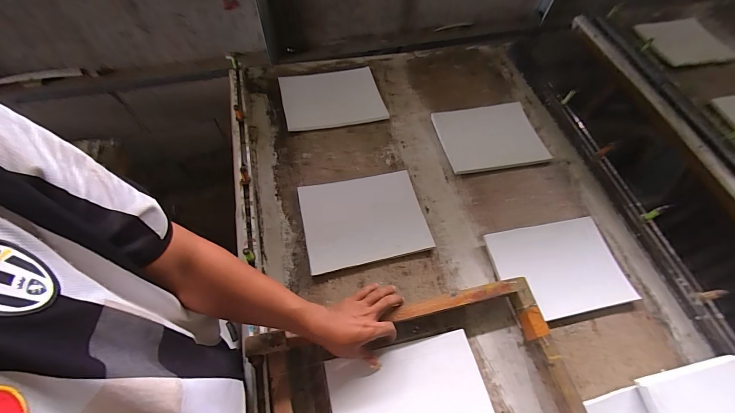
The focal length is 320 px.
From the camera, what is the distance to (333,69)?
92.3 centimetres

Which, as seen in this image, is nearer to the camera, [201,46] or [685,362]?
[685,362]

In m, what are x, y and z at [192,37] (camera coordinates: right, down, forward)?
(-0.585, -0.563, 1.072)

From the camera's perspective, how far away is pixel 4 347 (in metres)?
0.197

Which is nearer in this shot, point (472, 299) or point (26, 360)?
point (26, 360)

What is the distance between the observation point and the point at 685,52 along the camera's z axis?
42.44 inches

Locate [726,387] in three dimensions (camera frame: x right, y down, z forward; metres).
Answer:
(0.621, 0.314, 0.556)

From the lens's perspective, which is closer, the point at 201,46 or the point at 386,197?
the point at 386,197

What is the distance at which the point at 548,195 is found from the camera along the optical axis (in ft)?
2.558

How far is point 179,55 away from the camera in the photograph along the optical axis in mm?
1103

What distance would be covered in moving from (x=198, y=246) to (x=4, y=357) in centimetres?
22.6

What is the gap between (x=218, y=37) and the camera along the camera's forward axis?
1.091 metres

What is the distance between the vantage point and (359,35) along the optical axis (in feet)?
3.975

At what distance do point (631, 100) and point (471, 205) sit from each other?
932 millimetres

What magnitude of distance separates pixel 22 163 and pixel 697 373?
959mm

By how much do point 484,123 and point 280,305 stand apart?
689mm

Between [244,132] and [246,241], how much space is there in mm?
294

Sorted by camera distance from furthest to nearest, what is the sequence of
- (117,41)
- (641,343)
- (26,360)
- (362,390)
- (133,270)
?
(117,41) → (641,343) → (362,390) → (133,270) → (26,360)

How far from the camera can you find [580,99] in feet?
4.302

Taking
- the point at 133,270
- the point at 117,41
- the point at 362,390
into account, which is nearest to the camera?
the point at 133,270

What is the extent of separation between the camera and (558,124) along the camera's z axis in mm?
873

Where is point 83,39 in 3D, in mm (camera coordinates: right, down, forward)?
(-871, -513, 985)

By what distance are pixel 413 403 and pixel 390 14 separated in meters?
1.227
